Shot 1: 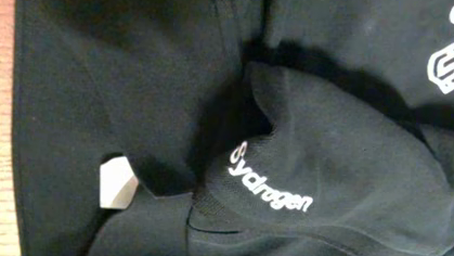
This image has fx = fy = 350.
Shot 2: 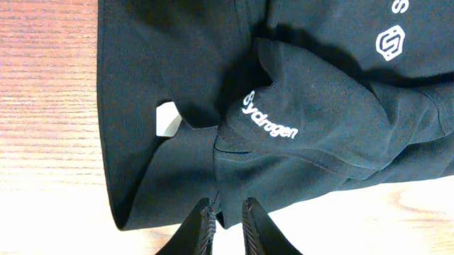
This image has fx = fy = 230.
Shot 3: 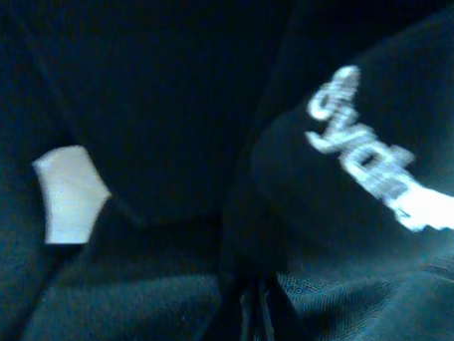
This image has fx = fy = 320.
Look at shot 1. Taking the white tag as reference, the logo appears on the right side in the photo.
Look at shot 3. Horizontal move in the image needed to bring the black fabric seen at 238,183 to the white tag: left.
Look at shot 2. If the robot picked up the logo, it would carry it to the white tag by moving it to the left in the frame.
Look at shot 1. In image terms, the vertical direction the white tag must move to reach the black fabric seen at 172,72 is up.
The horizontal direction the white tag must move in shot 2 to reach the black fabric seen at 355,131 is right.
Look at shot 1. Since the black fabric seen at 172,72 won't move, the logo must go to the left in the image to meet it.
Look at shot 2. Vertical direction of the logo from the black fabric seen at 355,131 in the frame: up
